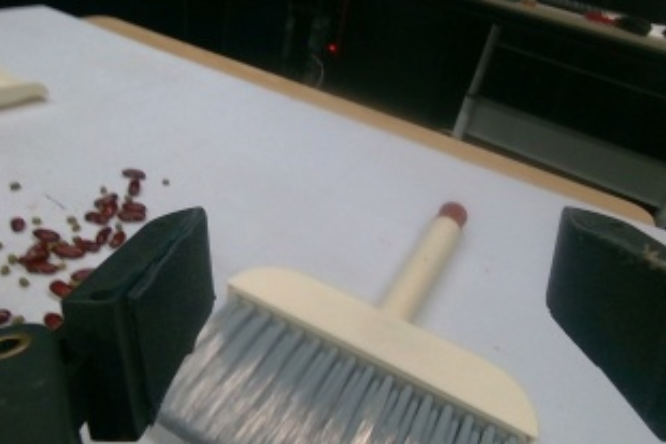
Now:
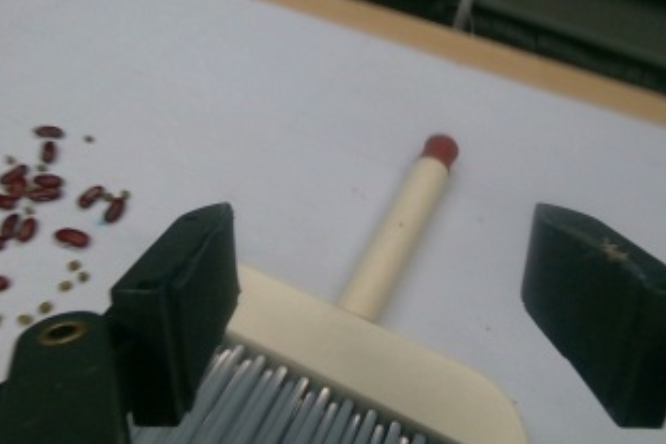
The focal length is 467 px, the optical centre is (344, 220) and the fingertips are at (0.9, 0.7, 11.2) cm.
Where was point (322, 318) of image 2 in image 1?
[365, 314]
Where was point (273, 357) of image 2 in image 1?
[327, 339]
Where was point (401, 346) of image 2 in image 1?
[432, 338]
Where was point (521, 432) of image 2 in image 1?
[530, 408]
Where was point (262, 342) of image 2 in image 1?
[319, 325]
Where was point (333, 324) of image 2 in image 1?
[374, 319]
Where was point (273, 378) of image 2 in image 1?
[325, 358]
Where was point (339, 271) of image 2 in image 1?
[372, 292]
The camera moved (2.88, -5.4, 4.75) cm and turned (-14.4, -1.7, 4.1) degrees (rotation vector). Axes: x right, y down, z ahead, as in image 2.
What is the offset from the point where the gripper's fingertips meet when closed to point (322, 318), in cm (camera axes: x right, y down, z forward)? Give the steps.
In image 1: (365, 314)
Lens distortion: small
Corrected for the turn = (365, 314) rotated by (14.4, 1.7, -4.1) degrees = (381, 193)
Shift in y = 193 - 318 = -125 px
Pixels from centre = 193 - 220 = -27 px
Depth = (focal length · move down - pixels from centre · move ahead) / shift = (467 · (-5.4) - (-27) · 4.75) / (-125) = (-2521.8 - (-128.25)) / (-125) = -2393.55 / (-125) = 19.1 cm
Right of the camera = (x - centre x) · depth / focal length = (322 - 344) · 19.1 / 467 = -0.9 cm
Down from the camera = (y - centre y) · depth / focal length = (318 - 220) · 19.1 / 467 = 4.0 cm
From the fingertips = (right, down, depth) - fingertips = (-0.9, 4.0, 19.1) - (0.9, 0.7, 11.2) = (-1.8, 3.3, 7.9) cm
Would closing now pinch that exact spot? no
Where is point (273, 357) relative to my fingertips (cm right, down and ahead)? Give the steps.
In image 1: (327, 339)
Lens distortion: small
Corrected for the turn = (327, 339) rotated by (14.4, 1.7, -4.1) degrees = (345, 220)
Shift in y = 220 - 357 = -137 px
Pixels from centre = 220 - 220 = 0 px
Depth = (focal length · move down - pixels from centre · move ahead) / shift = (467 · (-5.4) - 0 · 4.75) / (-137) = (-2521.8 - 0) / (-137) = -2521.8 / (-137) = 18.4 cm
Right of the camera = (x - centre x) · depth / focal length = (273 - 344) · 18.4 / 467 = -2.8 cm
Down from the camera = (y - centre y) · depth / focal length = (357 - 220) · 18.4 / 467 = 5.4 cm
From the fingertips = (right, down, depth) - fingertips = (-2.8, 5.4, 18.4) - (0.9, 0.7, 11.2) = (-3.7, 4.7, 7.2) cm
Would closing now pinch that exact spot? no
